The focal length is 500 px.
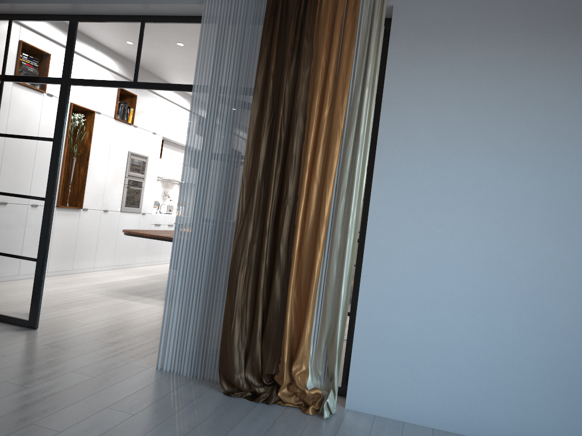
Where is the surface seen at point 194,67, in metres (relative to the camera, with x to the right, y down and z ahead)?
(-0.76, -1.09, 4.00)

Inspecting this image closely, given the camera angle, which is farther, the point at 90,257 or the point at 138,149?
the point at 138,149

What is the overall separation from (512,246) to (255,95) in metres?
1.92

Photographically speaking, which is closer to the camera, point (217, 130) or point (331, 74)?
point (331, 74)

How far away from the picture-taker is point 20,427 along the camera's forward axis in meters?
2.51

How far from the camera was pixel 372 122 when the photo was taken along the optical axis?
131 inches

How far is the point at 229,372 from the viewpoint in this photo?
10.7 feet

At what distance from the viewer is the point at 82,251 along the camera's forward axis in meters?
7.46

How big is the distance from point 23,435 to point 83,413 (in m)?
0.36

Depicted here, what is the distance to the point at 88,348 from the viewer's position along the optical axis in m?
3.90

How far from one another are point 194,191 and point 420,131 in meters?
1.64

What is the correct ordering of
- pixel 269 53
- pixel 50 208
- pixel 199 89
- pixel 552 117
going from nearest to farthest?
pixel 552 117
pixel 269 53
pixel 199 89
pixel 50 208

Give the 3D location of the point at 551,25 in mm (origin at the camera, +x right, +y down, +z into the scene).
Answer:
(1610, -1111, 3113)

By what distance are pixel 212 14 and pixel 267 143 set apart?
3.61 ft

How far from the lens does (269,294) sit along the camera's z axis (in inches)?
134

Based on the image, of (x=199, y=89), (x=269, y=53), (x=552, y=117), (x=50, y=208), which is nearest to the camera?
(x=552, y=117)

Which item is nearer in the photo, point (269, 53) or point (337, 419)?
point (337, 419)

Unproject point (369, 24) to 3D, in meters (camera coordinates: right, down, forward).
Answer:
(0.52, -1.20, 3.35)

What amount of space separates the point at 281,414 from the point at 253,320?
24.0 inches

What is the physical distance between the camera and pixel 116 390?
10.3 feet

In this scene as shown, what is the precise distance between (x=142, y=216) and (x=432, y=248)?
21.9 ft

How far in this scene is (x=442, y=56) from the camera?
3.28m

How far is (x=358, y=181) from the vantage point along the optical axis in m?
3.31
